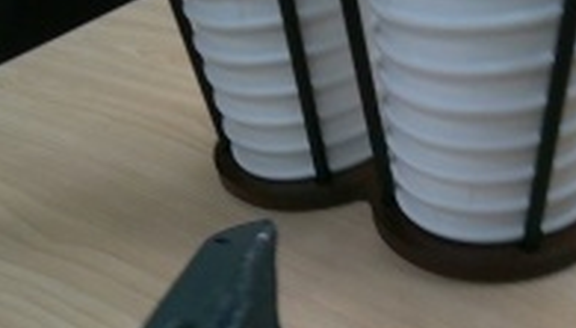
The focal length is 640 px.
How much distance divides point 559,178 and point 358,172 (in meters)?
0.100

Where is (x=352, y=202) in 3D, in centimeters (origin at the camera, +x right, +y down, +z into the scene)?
(3.1, 1.8, 29.9)

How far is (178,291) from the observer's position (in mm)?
81

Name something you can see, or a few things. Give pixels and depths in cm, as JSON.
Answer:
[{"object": "cup stacks", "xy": [482, 66], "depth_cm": 19.8}]

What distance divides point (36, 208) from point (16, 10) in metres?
1.041

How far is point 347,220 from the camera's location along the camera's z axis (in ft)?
0.954

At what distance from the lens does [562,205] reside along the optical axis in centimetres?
22.9

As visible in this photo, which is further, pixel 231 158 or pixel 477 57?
pixel 231 158

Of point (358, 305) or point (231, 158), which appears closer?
point (358, 305)

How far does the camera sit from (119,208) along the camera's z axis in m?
0.342

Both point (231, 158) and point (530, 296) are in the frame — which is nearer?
point (530, 296)

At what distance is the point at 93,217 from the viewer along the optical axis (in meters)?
0.340

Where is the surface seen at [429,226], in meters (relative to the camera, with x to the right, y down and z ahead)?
(0.056, 0.025, 0.249)

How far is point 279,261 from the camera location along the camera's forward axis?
0.277 metres

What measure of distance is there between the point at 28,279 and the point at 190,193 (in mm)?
84

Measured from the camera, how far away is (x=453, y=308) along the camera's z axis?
0.759 ft

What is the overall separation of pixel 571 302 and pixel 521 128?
6.9 centimetres

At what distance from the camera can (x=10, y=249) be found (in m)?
0.333
